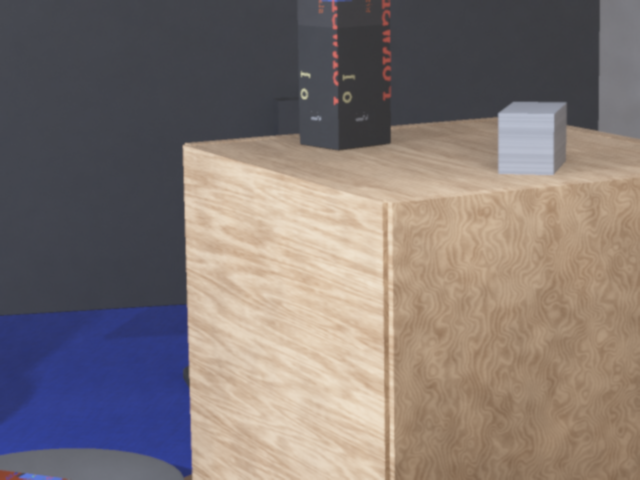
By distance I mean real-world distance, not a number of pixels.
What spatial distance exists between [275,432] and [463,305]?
0.192 m

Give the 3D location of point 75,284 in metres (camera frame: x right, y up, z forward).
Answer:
(-0.226, -0.041, 1.816)

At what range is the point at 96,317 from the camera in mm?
2195

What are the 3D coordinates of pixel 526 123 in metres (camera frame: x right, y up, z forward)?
(0.127, 0.071, 1.206)

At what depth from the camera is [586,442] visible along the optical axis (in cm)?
120.4

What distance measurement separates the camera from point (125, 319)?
2183mm

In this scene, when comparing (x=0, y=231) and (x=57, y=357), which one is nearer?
(x=0, y=231)

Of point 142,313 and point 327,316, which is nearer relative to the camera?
point 327,316

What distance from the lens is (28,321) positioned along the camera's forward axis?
7.153 ft

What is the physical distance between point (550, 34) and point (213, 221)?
63.9cm

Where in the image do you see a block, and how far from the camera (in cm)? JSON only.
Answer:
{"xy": [532, 138], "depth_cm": 120.7}

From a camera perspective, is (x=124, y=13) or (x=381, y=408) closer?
(x=381, y=408)

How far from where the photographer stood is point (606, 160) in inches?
49.79

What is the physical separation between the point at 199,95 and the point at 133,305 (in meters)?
0.205

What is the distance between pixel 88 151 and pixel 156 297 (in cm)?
15.2

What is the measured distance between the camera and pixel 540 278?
3.836ft

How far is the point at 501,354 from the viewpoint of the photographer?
1165 millimetres

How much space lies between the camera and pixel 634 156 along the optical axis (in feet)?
4.200
